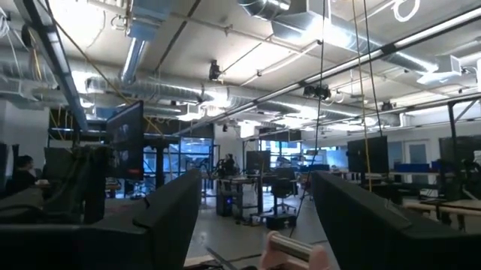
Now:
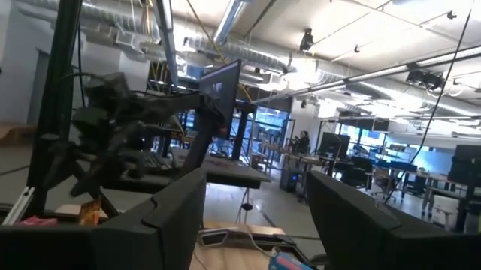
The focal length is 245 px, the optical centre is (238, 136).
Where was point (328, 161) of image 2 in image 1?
[256, 177]
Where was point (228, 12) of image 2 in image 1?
[131, 51]
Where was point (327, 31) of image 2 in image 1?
[230, 60]
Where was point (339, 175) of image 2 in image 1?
[269, 188]
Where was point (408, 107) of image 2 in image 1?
[311, 116]
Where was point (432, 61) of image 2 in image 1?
[315, 78]
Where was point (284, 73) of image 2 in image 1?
[199, 102]
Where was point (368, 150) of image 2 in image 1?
[290, 159]
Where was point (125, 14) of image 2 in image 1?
[5, 60]
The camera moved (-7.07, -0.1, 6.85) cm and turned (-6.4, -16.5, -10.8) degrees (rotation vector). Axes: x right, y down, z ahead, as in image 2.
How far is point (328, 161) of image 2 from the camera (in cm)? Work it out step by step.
In image 1: (256, 177)
Lens distortion: small
With the camera's turn undone = (256, 177) rotated by (6.4, 16.5, 10.8) degrees = (323, 161)
Parallax in x = 323 − 328 = -5 px, too small to triangulate
Estimated depth ≈ 445.5 cm
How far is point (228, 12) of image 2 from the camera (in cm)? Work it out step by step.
In image 1: (131, 51)
Lens distortion: small
With the camera's turn undone = (131, 51) rotated by (6.4, 16.5, 10.8) degrees = (224, 14)
Parallax in x = 224 − 228 = -4 px, too small to triangulate
Estimated depth ≈ 334.2 cm
